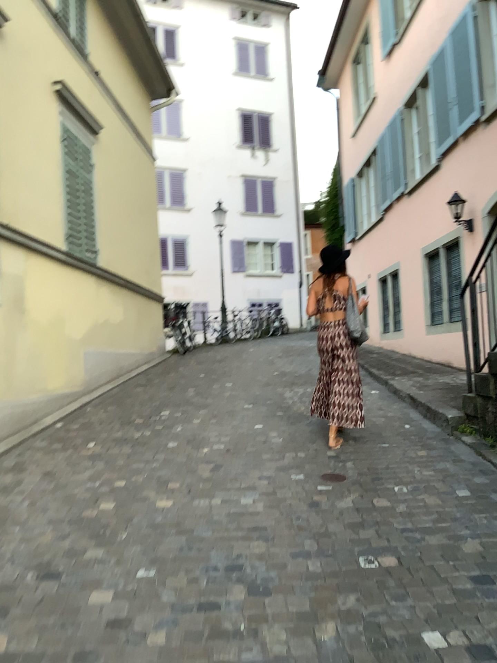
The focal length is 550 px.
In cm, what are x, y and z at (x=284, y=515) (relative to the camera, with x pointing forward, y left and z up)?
(323, -22, -111)

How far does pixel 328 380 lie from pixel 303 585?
2.39 metres

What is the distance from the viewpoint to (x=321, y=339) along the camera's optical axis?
477cm

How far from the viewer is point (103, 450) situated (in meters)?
4.48

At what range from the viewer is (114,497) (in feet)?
11.6

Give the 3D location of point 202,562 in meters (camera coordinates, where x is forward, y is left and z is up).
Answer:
(2.71, 0.22, -1.16)

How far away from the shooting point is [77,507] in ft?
11.1

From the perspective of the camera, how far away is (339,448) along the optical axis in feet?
14.5

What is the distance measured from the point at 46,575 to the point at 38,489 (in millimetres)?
1193

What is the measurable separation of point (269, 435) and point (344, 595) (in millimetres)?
2474

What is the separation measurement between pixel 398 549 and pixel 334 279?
95.0 inches

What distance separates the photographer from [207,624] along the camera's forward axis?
2230 millimetres

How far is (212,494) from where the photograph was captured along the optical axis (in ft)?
11.7

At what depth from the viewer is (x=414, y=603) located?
7.72 feet

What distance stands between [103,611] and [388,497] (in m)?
1.86

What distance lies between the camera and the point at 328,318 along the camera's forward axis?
4730mm

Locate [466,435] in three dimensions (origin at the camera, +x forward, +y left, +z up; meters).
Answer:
(4.61, -1.82, -0.92)
